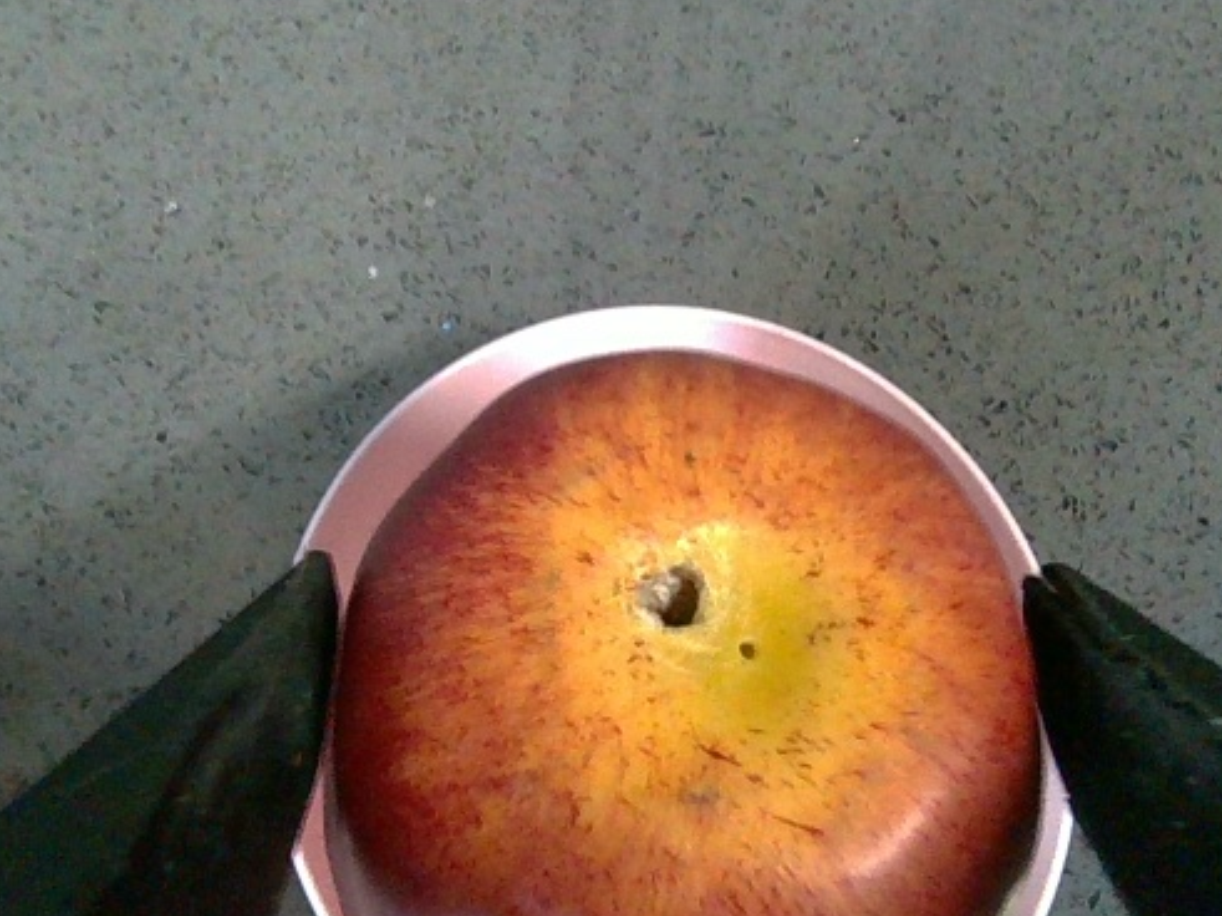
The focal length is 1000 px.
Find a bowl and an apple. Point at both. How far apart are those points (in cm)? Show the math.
Bowl: at (429, 419), depth ≈ 16.4 cm
Apple: at (685, 695), depth ≈ 8.2 cm
Gap across the image ≈ 3.9 cm
Depth gap = 16.4 − 8.2 = 8.2 cm
Straight-line distance = √(gap across the image² + depth gap²) = √(3.9² + 8.2²) = 9.1 cm
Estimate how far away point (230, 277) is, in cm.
22.5
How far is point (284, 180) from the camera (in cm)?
23.8
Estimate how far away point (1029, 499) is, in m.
0.213
